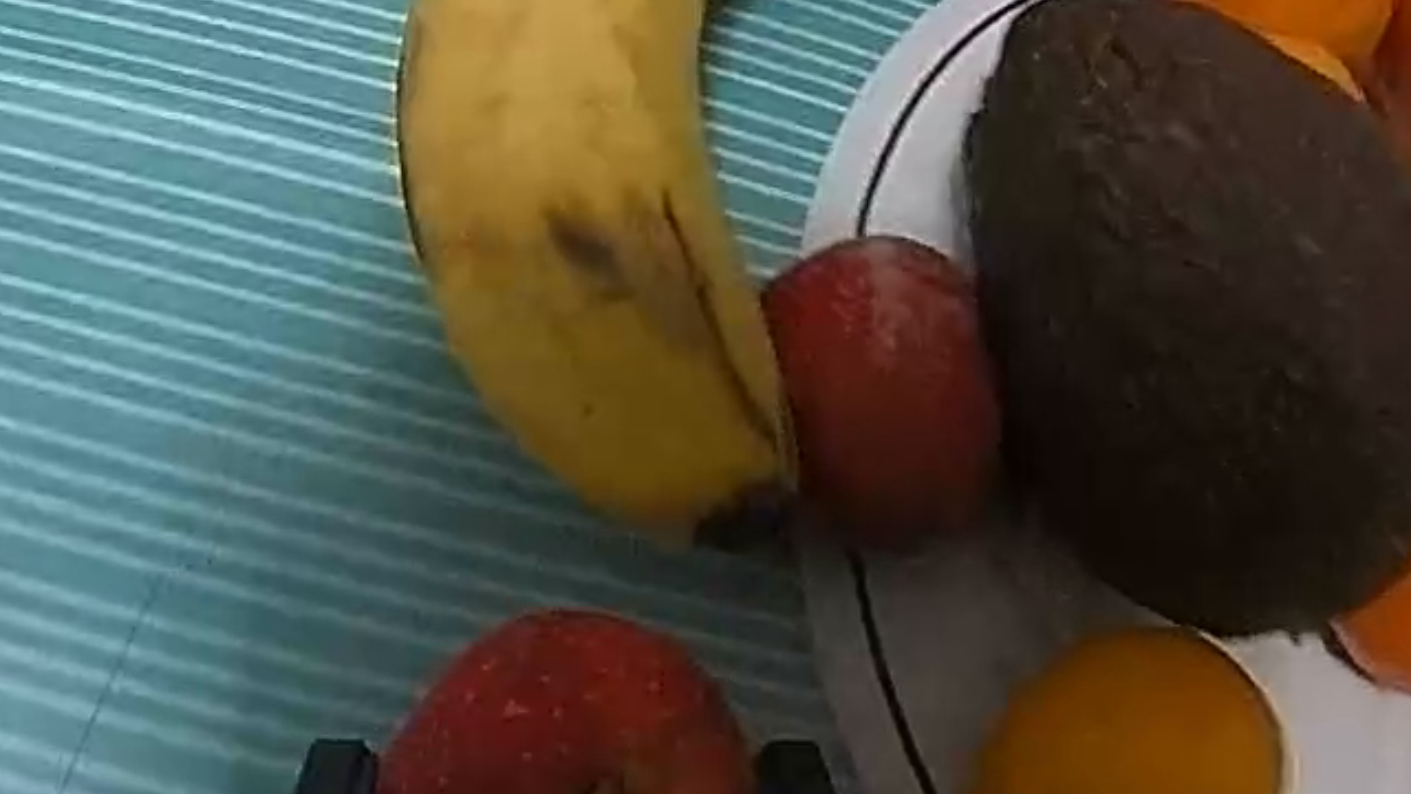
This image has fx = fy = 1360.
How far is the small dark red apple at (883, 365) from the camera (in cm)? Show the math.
Real span: about 3.1 cm
Edge pixels: (858, 240), (919, 545)
Span in the image = sqrt((919 - 858)^2 + (545 - 240)^2) = 311 px
Distance = focal length * real span / span in the image = 1360 * 3.1 / 311 = 13.6 cm
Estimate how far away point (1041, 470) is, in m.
0.132
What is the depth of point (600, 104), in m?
0.132
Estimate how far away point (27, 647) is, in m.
0.135
